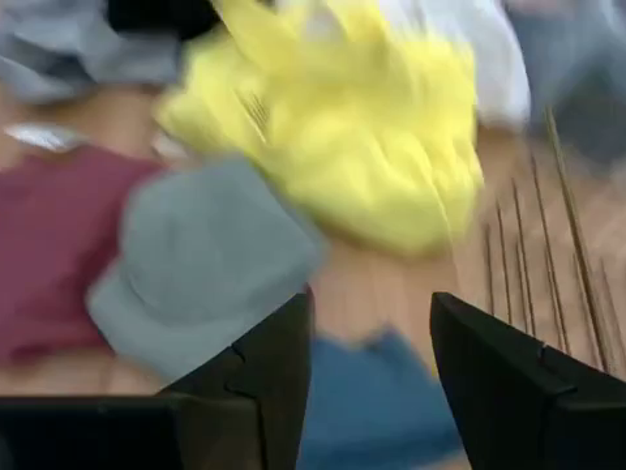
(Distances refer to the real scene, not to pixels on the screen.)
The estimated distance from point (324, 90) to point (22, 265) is 21.1 cm.
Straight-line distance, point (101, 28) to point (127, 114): 8.0 cm.
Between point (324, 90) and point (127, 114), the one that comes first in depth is point (324, 90).
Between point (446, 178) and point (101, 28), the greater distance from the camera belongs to point (101, 28).
